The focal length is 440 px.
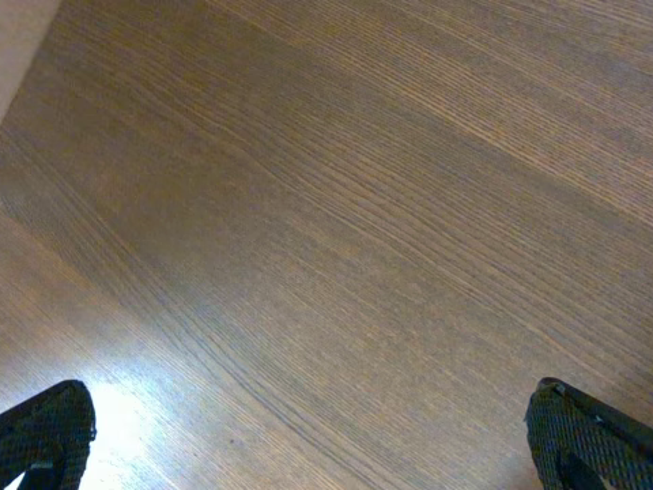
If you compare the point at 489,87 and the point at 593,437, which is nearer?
the point at 593,437

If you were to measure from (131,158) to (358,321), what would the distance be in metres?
0.26

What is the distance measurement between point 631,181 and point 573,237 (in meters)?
0.05

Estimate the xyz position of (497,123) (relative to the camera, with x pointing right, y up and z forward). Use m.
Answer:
(0.127, 0.090, 0.330)

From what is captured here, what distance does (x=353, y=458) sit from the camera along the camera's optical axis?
0.34m

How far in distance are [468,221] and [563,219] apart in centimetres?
6.4

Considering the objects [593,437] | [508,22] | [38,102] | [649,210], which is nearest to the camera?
[593,437]

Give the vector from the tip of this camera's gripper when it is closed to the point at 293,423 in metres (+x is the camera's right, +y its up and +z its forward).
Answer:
(-0.024, -0.110, 0.259)

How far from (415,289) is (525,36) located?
205mm

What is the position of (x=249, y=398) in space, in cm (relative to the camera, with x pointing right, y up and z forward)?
(-6.4, -12.7, 36.5)

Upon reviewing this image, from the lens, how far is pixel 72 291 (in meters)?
0.42

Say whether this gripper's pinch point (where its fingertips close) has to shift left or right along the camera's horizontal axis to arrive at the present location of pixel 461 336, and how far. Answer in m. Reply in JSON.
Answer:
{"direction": "right", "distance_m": 0.102}

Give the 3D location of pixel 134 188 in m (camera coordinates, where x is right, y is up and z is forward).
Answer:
(-0.180, 0.053, 0.407)

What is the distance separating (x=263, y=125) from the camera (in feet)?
1.24

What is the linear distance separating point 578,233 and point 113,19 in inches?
17.98

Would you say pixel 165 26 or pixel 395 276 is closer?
pixel 395 276

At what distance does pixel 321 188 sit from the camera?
0.36 m

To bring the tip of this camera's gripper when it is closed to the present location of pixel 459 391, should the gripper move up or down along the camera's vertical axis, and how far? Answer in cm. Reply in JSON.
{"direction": "down", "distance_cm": 7.3}

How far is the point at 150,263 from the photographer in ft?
1.30

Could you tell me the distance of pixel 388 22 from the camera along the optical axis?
0.36m

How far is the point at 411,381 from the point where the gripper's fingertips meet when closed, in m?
0.26

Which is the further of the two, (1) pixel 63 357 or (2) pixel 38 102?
(2) pixel 38 102

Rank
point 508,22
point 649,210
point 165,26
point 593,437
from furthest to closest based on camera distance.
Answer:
point 165,26
point 508,22
point 649,210
point 593,437

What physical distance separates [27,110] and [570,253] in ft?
1.71

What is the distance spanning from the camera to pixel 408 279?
1.112ft

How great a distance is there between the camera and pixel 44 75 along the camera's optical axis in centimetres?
44.5

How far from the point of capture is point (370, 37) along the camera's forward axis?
14.17 inches
